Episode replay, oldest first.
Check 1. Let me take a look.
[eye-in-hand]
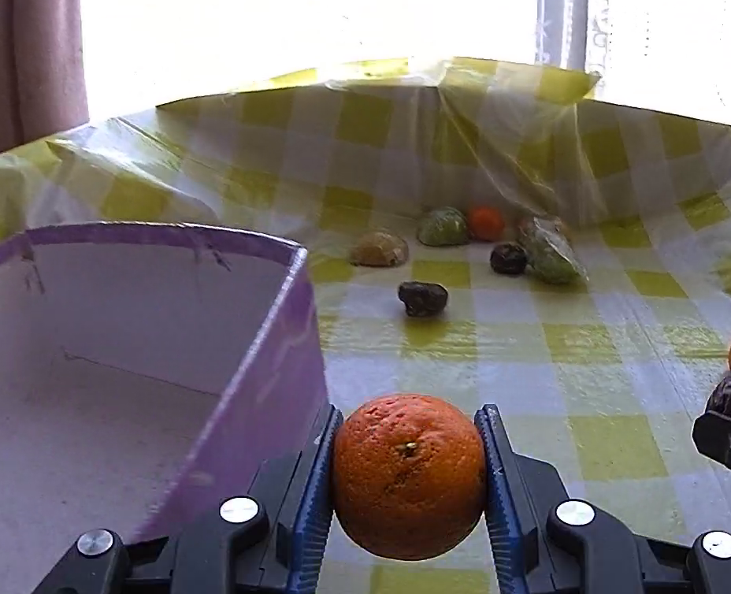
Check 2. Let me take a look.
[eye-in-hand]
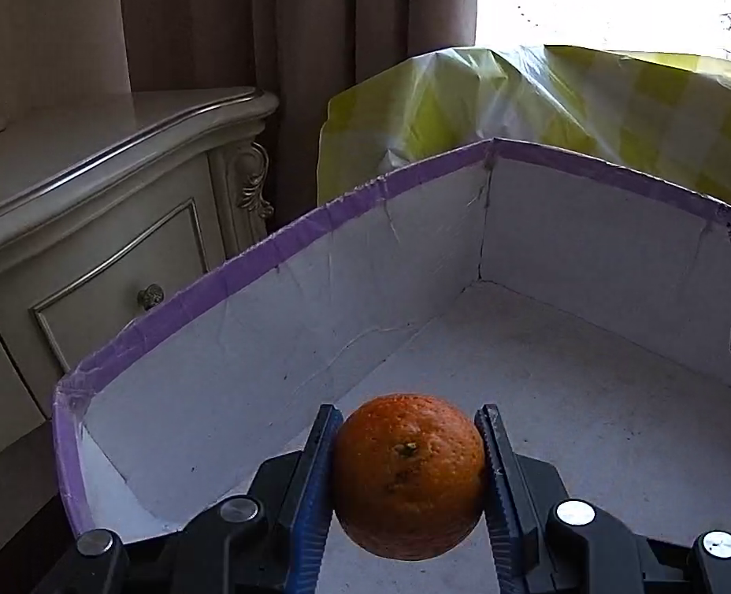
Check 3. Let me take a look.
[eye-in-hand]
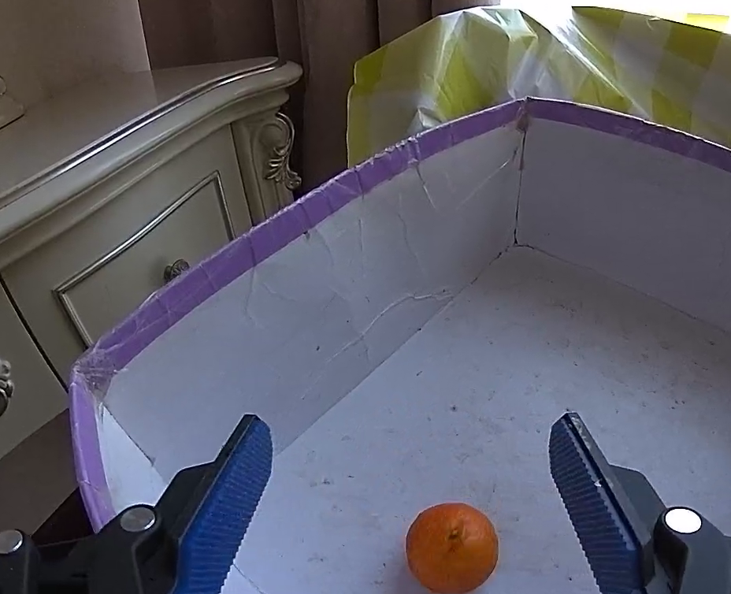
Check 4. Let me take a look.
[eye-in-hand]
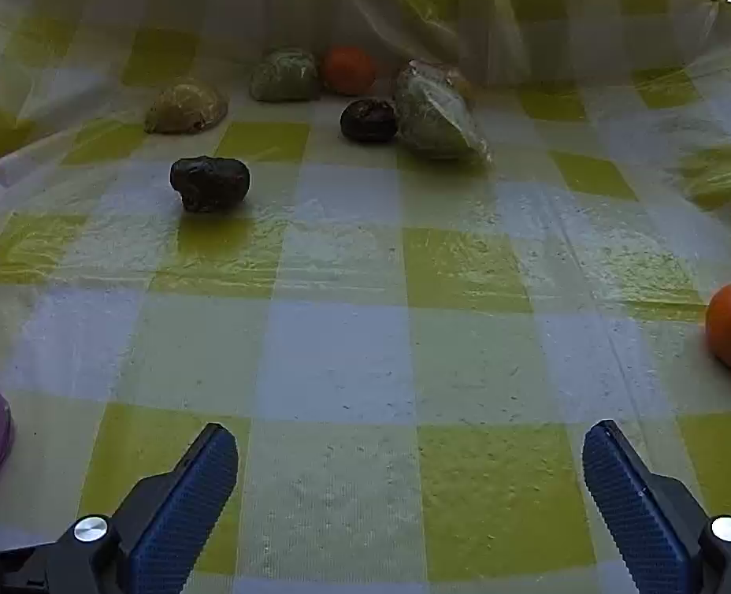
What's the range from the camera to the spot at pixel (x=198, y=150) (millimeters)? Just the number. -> 288
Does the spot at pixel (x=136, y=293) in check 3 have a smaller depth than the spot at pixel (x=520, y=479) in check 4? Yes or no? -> no
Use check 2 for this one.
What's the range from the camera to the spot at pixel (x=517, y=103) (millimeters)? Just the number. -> 351
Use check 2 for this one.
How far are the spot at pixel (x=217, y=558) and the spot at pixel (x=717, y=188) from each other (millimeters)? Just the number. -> 616
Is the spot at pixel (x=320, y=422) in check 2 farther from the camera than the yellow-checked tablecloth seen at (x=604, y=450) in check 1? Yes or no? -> no
